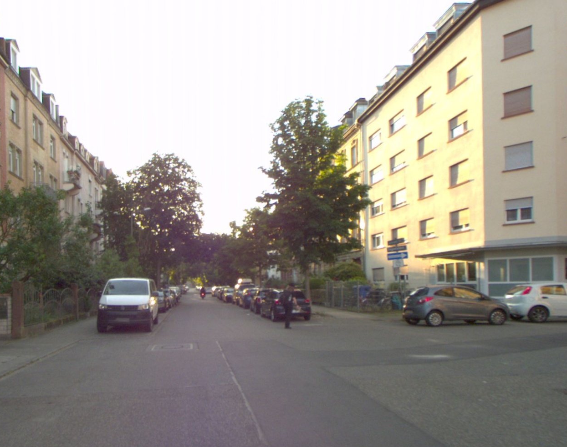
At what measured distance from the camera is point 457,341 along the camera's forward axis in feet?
40.1

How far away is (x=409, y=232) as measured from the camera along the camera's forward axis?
32.4 meters

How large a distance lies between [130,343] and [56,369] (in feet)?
13.7

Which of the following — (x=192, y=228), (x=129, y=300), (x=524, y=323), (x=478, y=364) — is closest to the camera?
(x=478, y=364)

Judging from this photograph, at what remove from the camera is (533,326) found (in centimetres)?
1665

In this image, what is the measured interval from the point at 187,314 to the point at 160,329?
7597 mm

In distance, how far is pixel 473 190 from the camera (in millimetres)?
26052

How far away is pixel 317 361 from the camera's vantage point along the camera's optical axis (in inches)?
345

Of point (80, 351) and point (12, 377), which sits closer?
point (12, 377)

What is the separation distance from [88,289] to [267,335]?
1337 centimetres

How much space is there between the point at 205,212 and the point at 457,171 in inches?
835

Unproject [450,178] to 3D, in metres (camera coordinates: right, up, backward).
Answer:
(9.56, 2.48, -28.25)

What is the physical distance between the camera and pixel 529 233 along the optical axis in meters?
23.8

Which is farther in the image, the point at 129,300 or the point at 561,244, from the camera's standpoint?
the point at 561,244

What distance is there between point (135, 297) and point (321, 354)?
287 inches

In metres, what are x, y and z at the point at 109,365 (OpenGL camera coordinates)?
(-3.68, -2.97, -7.92)

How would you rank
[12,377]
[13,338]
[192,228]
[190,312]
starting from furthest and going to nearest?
[192,228], [190,312], [13,338], [12,377]

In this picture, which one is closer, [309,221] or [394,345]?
[394,345]

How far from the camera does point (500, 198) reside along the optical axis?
24707 millimetres

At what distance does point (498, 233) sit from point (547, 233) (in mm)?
2002

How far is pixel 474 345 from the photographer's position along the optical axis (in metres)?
11.5

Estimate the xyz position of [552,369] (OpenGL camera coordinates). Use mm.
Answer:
(4990, -2861, -8743)

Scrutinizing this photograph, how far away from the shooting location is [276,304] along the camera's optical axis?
15.2 metres
